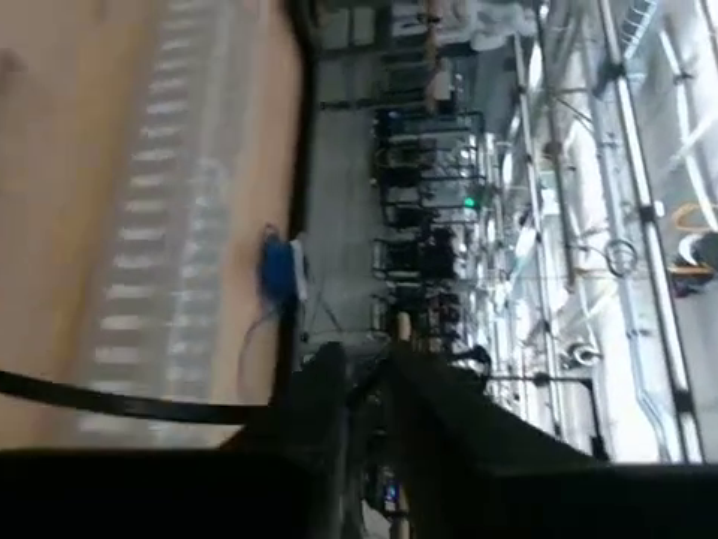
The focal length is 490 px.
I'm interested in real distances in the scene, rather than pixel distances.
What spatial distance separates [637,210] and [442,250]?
1468 millimetres

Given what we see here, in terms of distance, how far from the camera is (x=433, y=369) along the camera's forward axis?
9.1 centimetres

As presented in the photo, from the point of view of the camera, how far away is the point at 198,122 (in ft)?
0.78

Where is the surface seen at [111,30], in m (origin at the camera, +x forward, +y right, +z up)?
(0.235, -0.126, 0.121)

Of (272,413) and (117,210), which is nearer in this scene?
(272,413)

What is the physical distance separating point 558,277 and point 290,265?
388.7cm

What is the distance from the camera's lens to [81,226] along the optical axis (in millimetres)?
211

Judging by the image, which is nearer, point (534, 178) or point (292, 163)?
point (292, 163)

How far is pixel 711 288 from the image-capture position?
11.531 feet

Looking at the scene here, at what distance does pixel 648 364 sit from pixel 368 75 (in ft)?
9.41

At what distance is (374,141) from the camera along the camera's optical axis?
427.7 cm

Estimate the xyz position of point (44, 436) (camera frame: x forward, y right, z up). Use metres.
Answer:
(0.185, -0.129, -0.068)

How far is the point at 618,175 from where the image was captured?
12.368ft

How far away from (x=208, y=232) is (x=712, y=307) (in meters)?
4.07

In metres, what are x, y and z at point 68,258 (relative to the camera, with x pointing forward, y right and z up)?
(0.202, -0.128, 0.005)

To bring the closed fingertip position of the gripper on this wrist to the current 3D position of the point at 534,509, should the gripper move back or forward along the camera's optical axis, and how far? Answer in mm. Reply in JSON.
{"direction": "back", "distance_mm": 61}

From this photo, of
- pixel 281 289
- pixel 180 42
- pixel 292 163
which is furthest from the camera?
pixel 292 163

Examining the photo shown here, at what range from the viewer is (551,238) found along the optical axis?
405.0cm

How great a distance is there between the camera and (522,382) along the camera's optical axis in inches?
154.05

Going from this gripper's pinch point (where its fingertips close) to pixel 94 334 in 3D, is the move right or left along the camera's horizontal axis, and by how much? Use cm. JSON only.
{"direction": "left", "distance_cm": 11.8}

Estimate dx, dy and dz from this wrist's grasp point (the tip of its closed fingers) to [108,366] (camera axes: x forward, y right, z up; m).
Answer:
(0.088, -0.109, -0.022)

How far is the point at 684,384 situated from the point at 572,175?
5.864 ft

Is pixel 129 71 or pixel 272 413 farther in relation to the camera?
pixel 129 71

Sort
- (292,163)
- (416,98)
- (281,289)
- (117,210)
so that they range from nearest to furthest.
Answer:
(117,210) → (281,289) → (292,163) → (416,98)

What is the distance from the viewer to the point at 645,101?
4062mm

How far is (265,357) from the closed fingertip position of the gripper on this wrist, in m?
0.37

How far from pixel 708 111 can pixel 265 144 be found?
415.9cm
